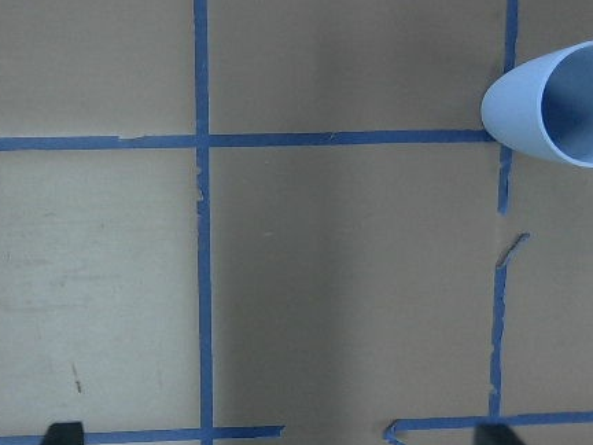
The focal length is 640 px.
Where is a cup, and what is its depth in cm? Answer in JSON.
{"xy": [575, 105], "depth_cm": 47.2}
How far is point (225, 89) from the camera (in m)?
0.488
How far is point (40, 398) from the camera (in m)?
0.511
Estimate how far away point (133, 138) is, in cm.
48.9
